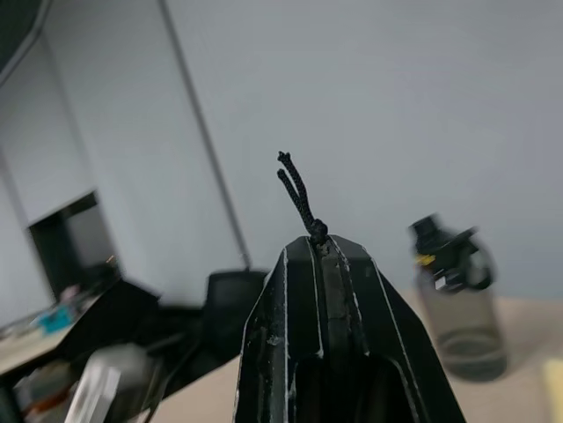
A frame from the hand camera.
1. which one closer to camera, the point at (429, 264) or the point at (383, 300)?
point at (383, 300)
2. Next, the distance between the point at (429, 264) and the point at (363, 310). Report lengths in cm.
36.0
3. Determine the distance from the point at (288, 299) to the point at (425, 278). Report lengths in cm.
38.0
4. From this vantage point, how far off is the point at (339, 299)? Report lengths in cm.
6.8
5. Who is nearer to the camera, the point at (288, 299) or the point at (425, 278)?
point at (288, 299)
6. Is the point at (337, 270) more than 3.6 centimeters from where the picture was taken? Answer yes or no.
Yes
7. Please report the distance between the lens and the point at (363, 310). Report lengths in cm.
6.4
